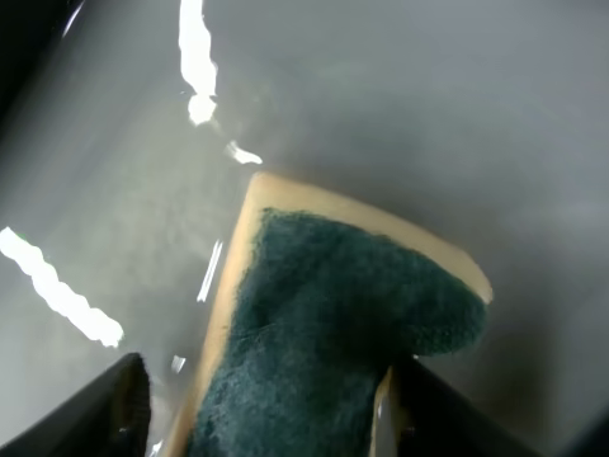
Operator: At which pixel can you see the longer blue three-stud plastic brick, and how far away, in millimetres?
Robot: I'd need a view that shows the longer blue three-stud plastic brick, and this one doesn't.
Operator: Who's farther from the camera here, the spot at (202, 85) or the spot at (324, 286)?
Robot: The spot at (202, 85)
